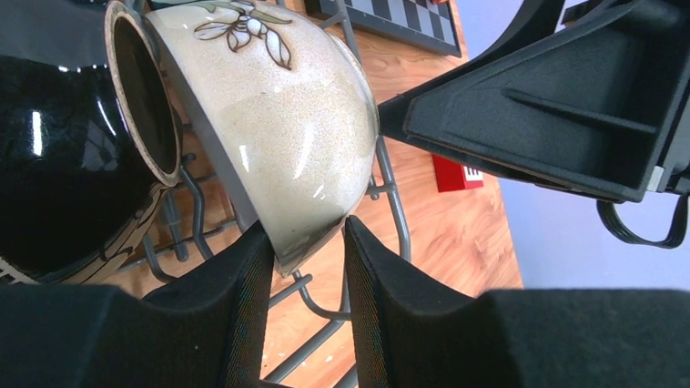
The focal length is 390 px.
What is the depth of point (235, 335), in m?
0.064
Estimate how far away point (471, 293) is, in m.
0.476
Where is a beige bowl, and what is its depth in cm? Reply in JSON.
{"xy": [270, 84], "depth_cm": 12.0}
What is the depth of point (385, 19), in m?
0.386
